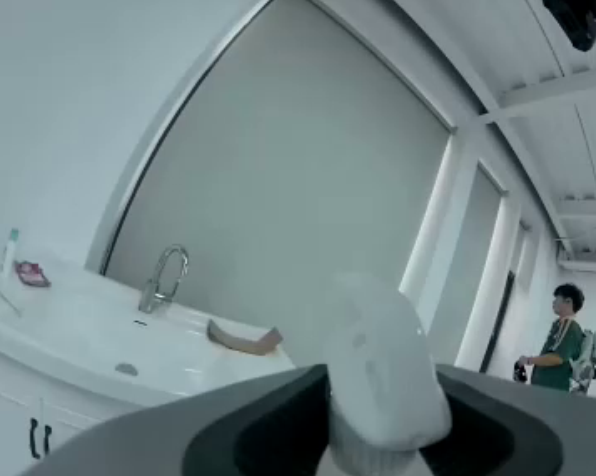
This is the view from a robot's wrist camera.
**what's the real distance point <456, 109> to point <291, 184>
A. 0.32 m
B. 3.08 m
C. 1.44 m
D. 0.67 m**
C

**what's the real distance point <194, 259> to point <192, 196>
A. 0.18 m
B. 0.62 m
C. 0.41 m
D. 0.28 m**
D

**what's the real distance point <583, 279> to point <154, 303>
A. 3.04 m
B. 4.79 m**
B

